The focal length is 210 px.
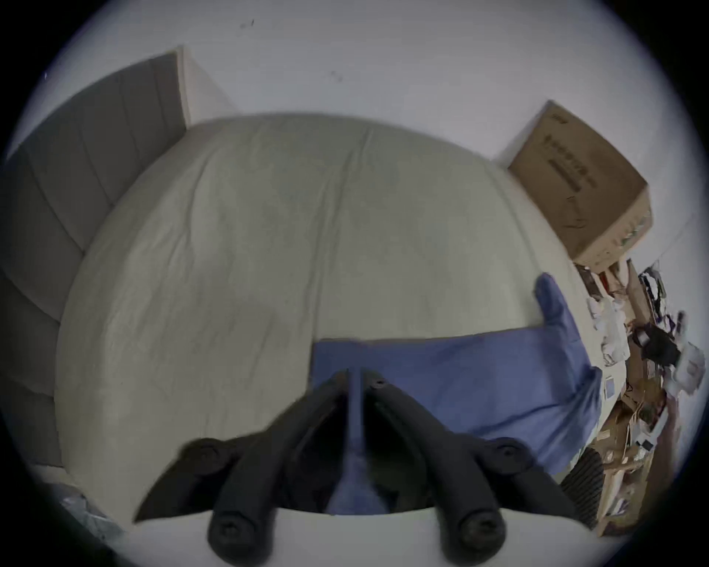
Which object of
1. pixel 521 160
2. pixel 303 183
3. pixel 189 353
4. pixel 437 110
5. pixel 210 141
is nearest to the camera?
pixel 189 353

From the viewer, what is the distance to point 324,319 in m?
0.236

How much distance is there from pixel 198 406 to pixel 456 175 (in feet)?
2.383

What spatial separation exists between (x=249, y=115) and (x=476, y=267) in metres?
0.827

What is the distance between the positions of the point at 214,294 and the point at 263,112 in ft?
2.364

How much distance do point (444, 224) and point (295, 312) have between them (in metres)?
0.312

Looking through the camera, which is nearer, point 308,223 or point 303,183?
point 308,223

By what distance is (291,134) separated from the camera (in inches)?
17.67

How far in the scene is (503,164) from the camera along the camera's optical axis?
77.8 centimetres

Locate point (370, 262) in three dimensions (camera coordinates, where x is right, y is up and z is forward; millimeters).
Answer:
(21, 31, 289)

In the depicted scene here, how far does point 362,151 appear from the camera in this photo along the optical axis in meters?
0.453

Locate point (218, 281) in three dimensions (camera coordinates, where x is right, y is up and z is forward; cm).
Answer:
(-17.2, 0.4, 23.0)

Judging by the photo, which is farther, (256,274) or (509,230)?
(509,230)

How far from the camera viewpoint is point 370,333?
239mm

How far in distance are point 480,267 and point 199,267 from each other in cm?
44.6

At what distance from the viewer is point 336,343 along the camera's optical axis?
22.6 centimetres

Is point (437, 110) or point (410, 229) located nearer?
point (410, 229)

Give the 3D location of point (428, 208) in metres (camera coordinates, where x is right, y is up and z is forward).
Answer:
(0.146, 0.151, 0.382)

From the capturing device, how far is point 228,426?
0.157m

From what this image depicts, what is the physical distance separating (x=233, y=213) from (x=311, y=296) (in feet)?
0.634

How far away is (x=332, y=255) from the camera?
282 millimetres

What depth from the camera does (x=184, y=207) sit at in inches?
10.83

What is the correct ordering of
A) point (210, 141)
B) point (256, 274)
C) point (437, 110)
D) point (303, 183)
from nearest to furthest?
point (256, 274), point (303, 183), point (210, 141), point (437, 110)
